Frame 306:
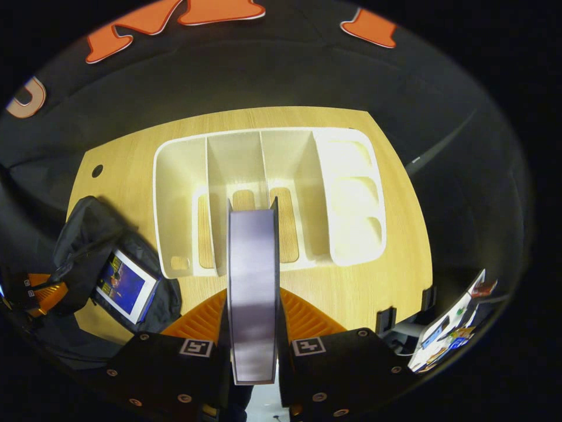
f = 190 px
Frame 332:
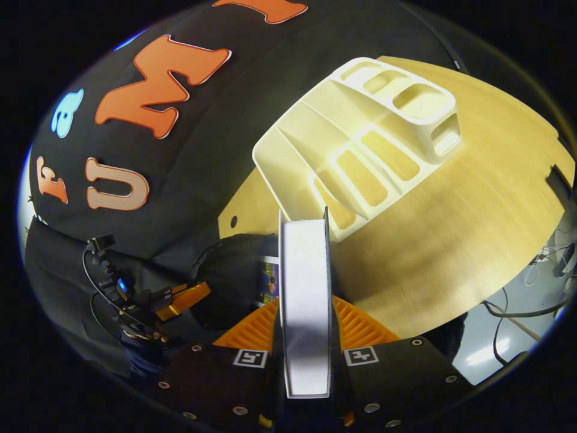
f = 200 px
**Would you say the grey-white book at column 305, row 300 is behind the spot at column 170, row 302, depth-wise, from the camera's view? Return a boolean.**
false

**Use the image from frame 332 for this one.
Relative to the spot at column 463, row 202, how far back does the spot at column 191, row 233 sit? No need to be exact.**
771 millimetres

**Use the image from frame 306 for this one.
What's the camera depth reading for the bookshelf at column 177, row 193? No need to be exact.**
308 millimetres

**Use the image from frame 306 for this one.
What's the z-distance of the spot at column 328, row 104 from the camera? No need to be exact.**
493 millimetres

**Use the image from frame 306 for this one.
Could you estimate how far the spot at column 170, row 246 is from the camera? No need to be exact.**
254 millimetres

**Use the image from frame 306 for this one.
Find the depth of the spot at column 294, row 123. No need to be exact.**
500 millimetres

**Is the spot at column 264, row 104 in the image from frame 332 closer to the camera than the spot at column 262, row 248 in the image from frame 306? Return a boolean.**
false

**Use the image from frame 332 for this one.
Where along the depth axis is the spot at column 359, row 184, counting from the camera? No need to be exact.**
381 millimetres

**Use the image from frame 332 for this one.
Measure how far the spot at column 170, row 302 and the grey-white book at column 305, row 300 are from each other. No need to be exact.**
266 millimetres

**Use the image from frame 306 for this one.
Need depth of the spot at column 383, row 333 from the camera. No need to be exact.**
322 millimetres

